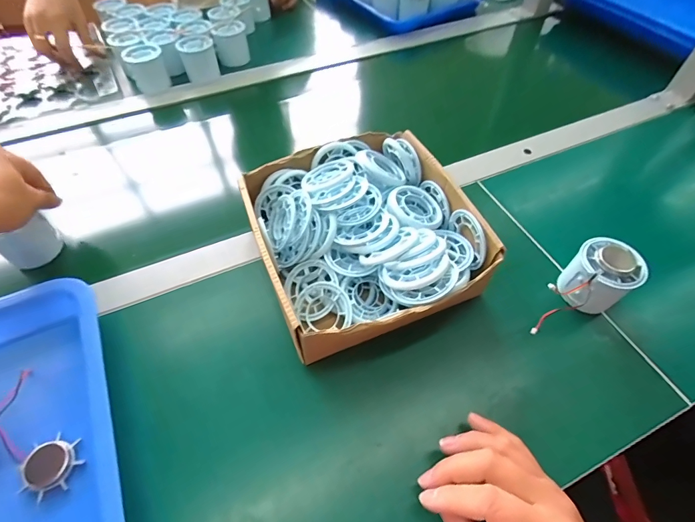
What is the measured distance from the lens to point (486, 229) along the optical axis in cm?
33.0

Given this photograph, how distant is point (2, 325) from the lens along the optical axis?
0.32 metres

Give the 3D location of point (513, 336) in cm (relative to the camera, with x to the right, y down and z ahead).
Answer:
(15.5, 7.1, 34.7)

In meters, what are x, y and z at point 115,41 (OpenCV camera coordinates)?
(-0.366, -0.346, 0.588)

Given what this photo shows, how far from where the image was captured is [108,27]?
60.8 cm

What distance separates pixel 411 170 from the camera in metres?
0.40

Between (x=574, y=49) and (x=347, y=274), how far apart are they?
0.74 metres

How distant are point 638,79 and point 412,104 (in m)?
0.51

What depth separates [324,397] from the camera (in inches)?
12.39

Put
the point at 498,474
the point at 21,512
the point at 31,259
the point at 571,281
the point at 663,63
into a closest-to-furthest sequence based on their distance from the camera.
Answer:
the point at 498,474
the point at 21,512
the point at 571,281
the point at 31,259
the point at 663,63

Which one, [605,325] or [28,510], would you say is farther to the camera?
[605,325]

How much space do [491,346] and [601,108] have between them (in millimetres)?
677

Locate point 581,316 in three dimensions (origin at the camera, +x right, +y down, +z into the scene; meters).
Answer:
(0.225, 0.054, 0.359)

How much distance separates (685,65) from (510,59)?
0.35 m

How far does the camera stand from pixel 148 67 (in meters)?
0.57

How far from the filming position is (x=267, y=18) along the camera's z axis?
2.417 ft

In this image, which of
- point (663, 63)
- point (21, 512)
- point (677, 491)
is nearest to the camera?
point (21, 512)

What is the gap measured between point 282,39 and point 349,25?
0.17 metres

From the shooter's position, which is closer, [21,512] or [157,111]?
[21,512]

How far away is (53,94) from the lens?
566 mm

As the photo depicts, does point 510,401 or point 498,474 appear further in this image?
point 510,401

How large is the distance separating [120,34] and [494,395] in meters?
0.74

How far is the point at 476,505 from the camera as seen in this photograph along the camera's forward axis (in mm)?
228
